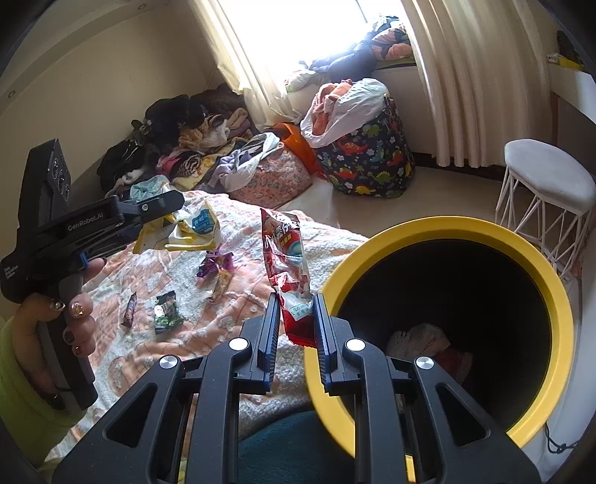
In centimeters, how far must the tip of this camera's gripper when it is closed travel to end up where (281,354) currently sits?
12.9

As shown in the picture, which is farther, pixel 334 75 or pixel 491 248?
pixel 334 75

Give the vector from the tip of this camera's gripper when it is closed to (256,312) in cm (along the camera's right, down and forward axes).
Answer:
(-4.9, 4.5, 13.5)

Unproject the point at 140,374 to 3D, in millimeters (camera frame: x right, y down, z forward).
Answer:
(-233, 193, 240)

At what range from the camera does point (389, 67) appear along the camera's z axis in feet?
2.913

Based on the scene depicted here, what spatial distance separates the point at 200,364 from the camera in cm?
6.9

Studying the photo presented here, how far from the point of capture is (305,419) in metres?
0.174

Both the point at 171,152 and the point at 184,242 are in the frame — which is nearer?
the point at 184,242

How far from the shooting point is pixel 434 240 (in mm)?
236

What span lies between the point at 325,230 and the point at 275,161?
1.169m

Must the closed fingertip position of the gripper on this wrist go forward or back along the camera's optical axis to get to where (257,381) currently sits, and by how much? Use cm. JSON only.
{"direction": "back", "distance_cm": 6.6}

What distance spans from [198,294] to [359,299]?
0.810ft

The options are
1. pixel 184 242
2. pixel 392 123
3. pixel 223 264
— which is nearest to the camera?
pixel 184 242

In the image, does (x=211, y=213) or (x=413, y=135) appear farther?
(x=413, y=135)

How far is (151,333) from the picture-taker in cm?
29.7

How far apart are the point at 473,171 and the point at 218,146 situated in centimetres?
175.0

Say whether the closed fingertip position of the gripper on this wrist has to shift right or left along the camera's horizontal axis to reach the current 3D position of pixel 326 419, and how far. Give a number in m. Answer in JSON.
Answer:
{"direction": "right", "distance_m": 0.021}

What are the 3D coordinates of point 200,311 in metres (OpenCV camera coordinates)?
(-0.141, 0.097, 0.304)

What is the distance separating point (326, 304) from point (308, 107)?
66.40 inches

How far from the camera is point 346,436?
11.5cm

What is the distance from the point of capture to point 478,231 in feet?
0.659

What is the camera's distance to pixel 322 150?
111.0 cm

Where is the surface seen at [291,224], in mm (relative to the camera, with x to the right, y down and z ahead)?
(-3, -13, 144)

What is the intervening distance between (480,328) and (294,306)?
307 millimetres

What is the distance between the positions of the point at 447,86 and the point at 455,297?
97.8cm

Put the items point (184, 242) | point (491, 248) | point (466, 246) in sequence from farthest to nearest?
1. point (466, 246)
2. point (491, 248)
3. point (184, 242)

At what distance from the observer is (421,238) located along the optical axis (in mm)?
241
